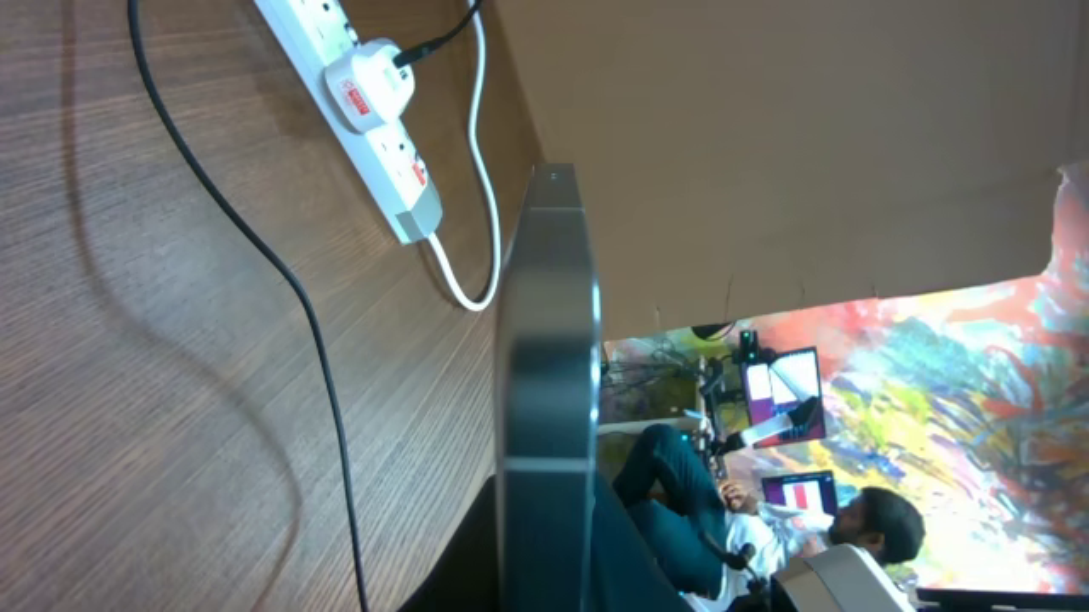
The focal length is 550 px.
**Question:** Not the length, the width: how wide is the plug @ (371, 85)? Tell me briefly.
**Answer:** Somewhere near 0.054 meters.

